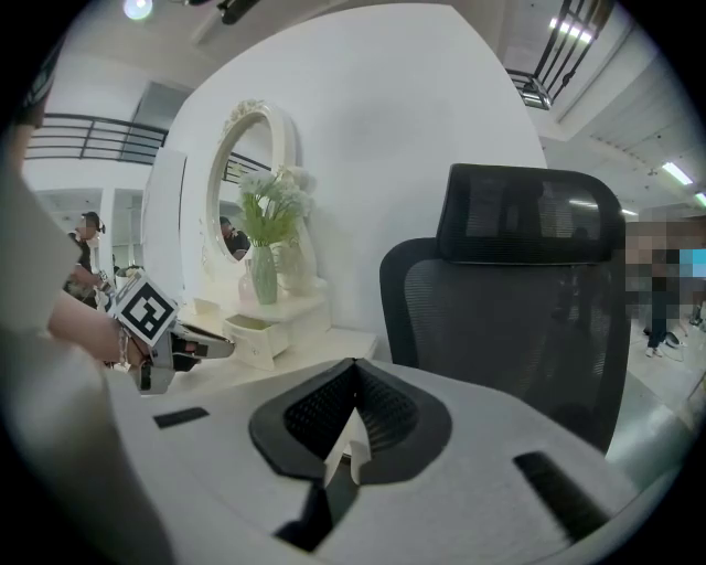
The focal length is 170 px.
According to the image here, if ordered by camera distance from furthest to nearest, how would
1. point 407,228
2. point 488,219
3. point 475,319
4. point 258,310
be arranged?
point 407,228, point 258,310, point 475,319, point 488,219

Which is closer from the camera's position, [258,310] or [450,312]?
[450,312]

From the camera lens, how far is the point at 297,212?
31.7 cm

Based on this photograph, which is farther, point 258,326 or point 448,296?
point 258,326

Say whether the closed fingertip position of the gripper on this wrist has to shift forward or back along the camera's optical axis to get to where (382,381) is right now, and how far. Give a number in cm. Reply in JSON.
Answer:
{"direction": "back", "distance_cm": 3.0}

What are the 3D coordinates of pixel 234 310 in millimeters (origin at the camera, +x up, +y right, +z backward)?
(-72, -261, -308)

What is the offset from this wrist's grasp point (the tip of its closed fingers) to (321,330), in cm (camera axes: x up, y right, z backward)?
(-8.0, -7.7, -29.1)

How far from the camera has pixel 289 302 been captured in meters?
0.355

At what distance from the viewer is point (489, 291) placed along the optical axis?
8.67 inches

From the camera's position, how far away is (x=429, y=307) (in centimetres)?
25.6

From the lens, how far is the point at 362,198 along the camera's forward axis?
1.225ft

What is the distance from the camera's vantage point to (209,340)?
0.199 metres

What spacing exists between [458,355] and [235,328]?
391 millimetres

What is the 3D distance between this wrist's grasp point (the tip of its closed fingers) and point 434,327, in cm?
20.1

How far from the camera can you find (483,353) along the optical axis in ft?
0.728

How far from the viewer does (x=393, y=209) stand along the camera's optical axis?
0.352 meters

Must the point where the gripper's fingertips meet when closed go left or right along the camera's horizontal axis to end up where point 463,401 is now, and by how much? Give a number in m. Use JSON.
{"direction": "right", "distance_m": 0.053}

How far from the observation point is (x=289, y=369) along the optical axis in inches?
10.46

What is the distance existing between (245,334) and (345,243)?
0.294m

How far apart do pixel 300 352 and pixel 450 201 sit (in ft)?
1.241

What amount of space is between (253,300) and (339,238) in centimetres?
26.5

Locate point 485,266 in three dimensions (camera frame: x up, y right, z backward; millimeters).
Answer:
(17, 206, -222)

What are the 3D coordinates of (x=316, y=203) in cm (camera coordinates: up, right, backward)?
(19.8, -10.6, -41.9)

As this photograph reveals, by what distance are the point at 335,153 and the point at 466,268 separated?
0.411 meters

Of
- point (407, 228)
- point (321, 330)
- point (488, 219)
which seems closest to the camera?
point (488, 219)

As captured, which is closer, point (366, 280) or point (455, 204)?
point (455, 204)

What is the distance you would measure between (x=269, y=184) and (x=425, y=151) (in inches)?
13.27
